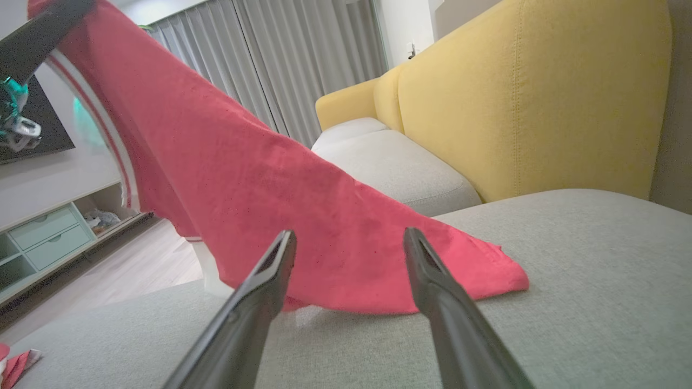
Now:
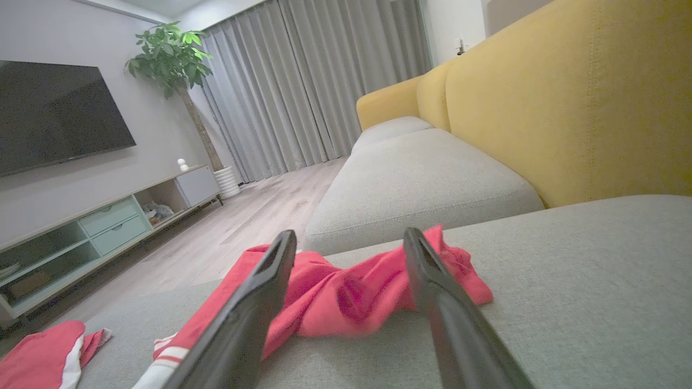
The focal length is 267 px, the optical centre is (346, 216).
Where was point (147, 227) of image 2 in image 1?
[90, 237]
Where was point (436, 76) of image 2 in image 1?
[390, 79]
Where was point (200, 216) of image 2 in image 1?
[150, 223]
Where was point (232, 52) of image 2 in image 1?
[182, 48]
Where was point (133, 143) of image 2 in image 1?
[71, 146]
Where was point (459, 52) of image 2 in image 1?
[411, 56]
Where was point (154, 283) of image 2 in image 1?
[99, 297]
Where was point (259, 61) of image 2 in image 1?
[212, 59]
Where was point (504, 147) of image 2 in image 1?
[448, 148]
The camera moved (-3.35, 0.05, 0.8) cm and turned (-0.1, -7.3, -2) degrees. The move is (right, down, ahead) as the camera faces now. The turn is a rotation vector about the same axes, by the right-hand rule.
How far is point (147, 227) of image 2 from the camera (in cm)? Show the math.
Match in image 1: (90, 237)
Lens distortion: too large to triangulate
Depth: about 207.3 cm
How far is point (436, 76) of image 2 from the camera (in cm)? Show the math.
Match in image 1: (390, 79)
Lens distortion: small
With the camera's turn undone = (390, 79) rotated by (0.1, 7.3, 2) degrees = (431, 76)
Disparity in x = 431 - 436 = -5 px, too small to triangulate
Depth: about 152.3 cm
